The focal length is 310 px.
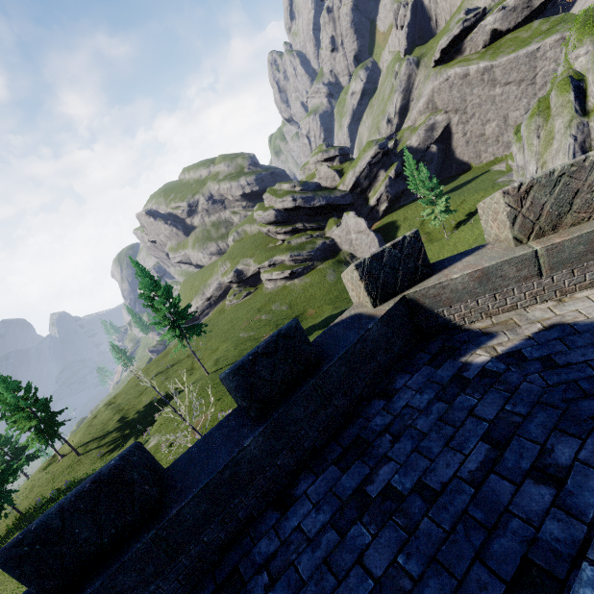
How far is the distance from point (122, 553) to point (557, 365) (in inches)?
237

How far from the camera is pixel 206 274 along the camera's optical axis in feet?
223

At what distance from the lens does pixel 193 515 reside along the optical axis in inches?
153

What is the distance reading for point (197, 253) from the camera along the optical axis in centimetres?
7763

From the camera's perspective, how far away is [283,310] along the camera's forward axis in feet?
155

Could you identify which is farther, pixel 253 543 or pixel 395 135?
pixel 395 135

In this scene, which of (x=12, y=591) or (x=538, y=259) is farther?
(x=12, y=591)

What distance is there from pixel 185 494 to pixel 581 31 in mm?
52774

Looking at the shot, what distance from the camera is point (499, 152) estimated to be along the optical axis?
181ft

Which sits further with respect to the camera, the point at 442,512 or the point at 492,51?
the point at 492,51

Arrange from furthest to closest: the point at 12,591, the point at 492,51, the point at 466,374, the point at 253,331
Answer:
the point at 492,51 > the point at 253,331 > the point at 12,591 > the point at 466,374

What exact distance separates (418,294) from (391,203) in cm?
5857

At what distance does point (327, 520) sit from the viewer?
392 centimetres

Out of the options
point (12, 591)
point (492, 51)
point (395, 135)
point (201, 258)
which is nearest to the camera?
point (12, 591)

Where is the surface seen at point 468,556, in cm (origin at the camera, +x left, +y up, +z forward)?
(-165, -249, 300)

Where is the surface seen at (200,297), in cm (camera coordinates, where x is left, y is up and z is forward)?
(2060, -2, 6516)

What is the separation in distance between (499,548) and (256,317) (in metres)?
46.2

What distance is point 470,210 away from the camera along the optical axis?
150 ft

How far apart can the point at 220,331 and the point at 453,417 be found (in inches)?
1892

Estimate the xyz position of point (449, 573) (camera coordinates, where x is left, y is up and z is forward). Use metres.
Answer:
(-1.45, -2.62, 2.96)

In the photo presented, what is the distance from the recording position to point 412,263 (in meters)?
5.67

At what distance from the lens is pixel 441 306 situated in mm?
5698

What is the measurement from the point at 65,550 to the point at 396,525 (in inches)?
145
